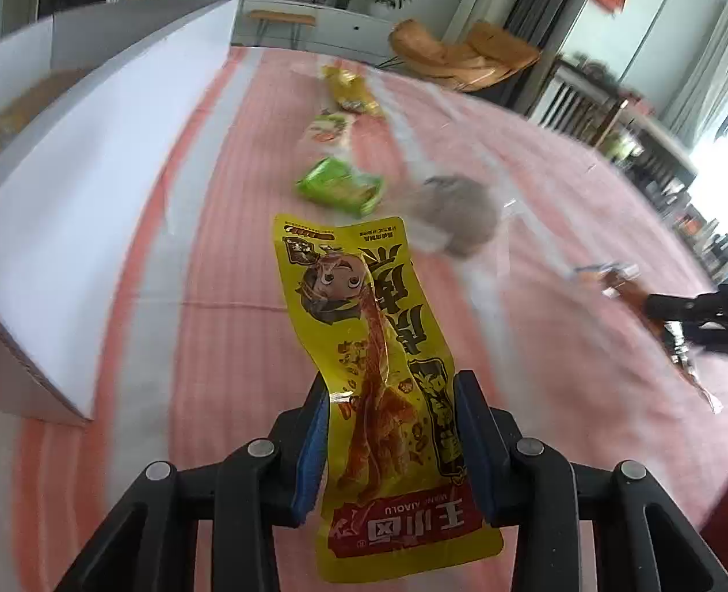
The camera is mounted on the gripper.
closer to camera (the yellow snack pouch near (384, 355) vs the blurred grey-brown packet near (461, 214)): the yellow snack pouch
lens-to-yellow packet near (352, 90) distance: 14.0 inches
estimated depth of the pink-and-white striped cloth near (217, 326): 6.2 inches
the pale packet near (329, 128) camera range: 11.3 inches
depth to the spot at pixel (593, 147): 59.7 inches
the spot at pixel (221, 192) camera distance: 8.6 inches
measured depth of the green packet near (340, 185): 9.5 inches
